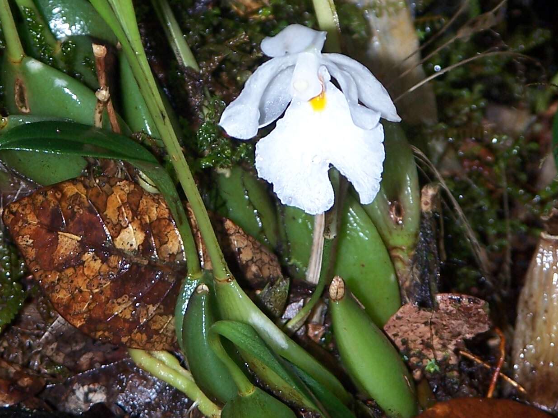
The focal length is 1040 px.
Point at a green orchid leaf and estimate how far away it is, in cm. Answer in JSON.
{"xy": [310, 399], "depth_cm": 19.9}
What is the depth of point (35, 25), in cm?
24.0
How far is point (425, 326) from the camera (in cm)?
23.9
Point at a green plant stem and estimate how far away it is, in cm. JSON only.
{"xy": [213, 249], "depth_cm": 21.0}
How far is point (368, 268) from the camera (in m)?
0.23
